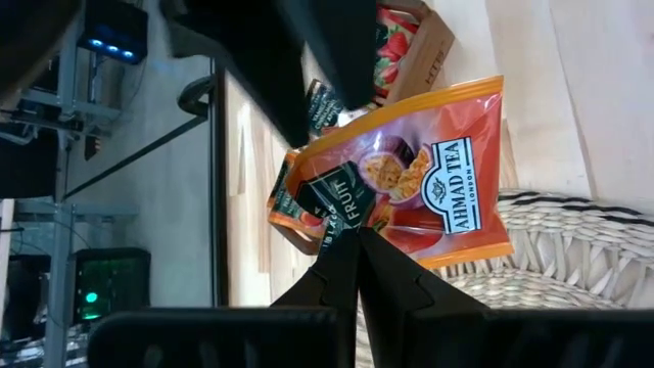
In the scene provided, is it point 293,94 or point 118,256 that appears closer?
point 293,94

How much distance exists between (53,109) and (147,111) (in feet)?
2.65

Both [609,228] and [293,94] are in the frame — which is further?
[609,228]

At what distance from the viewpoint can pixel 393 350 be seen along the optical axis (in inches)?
2.70

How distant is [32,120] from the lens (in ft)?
9.06

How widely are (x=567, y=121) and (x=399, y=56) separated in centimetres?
14.0

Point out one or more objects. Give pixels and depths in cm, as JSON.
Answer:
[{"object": "tea sachet", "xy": [429, 184], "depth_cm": 9.9}]

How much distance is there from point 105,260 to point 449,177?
9.449 ft

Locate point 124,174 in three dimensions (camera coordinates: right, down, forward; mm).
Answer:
(-1918, -118, 3081)

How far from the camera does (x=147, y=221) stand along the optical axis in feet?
8.77

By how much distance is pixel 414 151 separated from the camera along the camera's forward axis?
0.324ft

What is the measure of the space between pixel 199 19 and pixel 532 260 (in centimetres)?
26.0

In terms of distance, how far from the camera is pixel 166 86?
8.732 ft

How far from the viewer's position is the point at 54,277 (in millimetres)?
2300

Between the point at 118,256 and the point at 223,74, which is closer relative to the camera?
the point at 223,74

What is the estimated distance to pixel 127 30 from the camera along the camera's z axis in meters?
2.91

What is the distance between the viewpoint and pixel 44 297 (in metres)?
2.37

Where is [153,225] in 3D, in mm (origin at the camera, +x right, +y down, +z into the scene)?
(-1381, 303, 2599)
